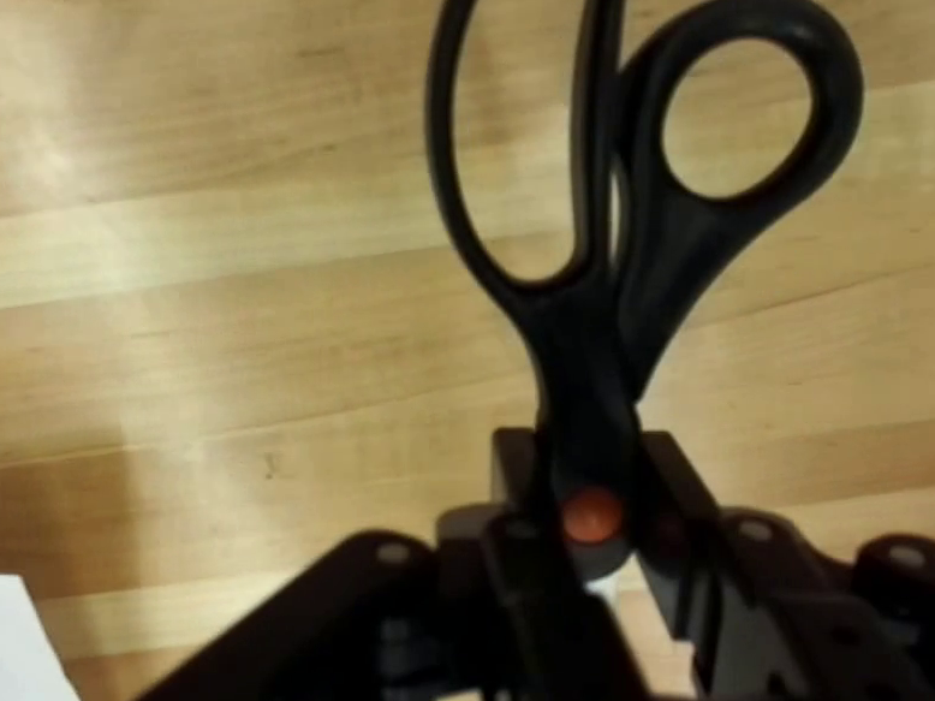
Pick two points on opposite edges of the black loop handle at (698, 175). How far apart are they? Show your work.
Actual span ≈ 3.3 cm
Endpoints: (619, 107), (762, 230)
Span in pixels = √((762 − 619)² + (230 − 107)²) = 189 px
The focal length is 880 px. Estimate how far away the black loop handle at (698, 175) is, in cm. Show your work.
Distance from the camera = focal length × actual span / span in pixels = 880 × 3.3 / 189 = 15.4 cm
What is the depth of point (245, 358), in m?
0.278
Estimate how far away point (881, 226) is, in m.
0.265
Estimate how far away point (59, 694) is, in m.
0.310
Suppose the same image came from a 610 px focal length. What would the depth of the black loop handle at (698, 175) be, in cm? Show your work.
Distance from the camera = focal length × actual span / span in pixels = 610 × 3.3 / 189 = 10.7 cm
